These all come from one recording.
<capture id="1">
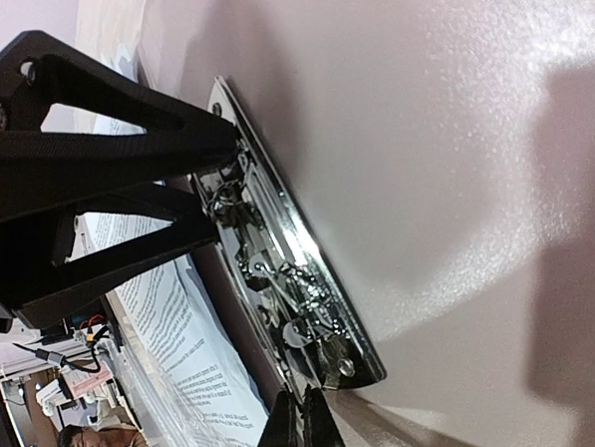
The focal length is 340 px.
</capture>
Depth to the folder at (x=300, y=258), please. Estimated at 8.4cm.
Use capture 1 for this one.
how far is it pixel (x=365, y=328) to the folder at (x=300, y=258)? It's about 2.3cm.
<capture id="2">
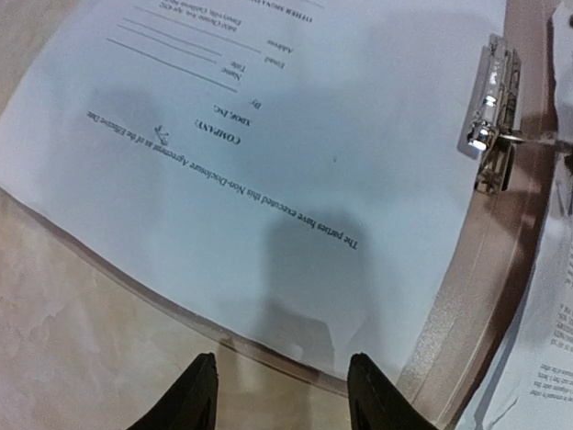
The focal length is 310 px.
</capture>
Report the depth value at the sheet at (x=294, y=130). Roughly 11.9cm.
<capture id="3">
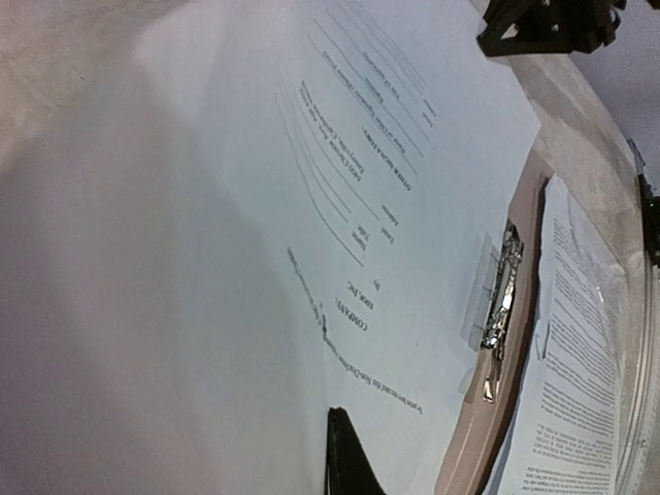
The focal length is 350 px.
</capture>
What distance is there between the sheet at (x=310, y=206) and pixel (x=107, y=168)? My estimate is 9.8cm.
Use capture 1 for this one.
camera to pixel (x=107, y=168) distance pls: 6.6cm, roughly.
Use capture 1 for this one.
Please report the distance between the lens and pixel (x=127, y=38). 17.3cm.
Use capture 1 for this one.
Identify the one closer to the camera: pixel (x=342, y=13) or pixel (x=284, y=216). Pixel (x=342, y=13), I think.
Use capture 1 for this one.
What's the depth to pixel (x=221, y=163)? It's roughly 8.8cm from the lens.
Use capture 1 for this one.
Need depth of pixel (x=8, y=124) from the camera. Its depth is about 6.4cm.
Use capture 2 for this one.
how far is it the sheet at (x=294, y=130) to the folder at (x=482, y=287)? Somewhere around 10.4cm.
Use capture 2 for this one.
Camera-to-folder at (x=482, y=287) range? That's 11.5cm.
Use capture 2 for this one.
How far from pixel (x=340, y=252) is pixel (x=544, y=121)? It comes to 13.7cm.
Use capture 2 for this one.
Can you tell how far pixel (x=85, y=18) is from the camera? It's about 12.6cm away.
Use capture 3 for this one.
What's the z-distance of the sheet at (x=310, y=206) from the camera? Roughly 16.9cm from the viewpoint.
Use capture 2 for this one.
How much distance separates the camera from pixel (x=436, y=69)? Maybe 12.5cm.
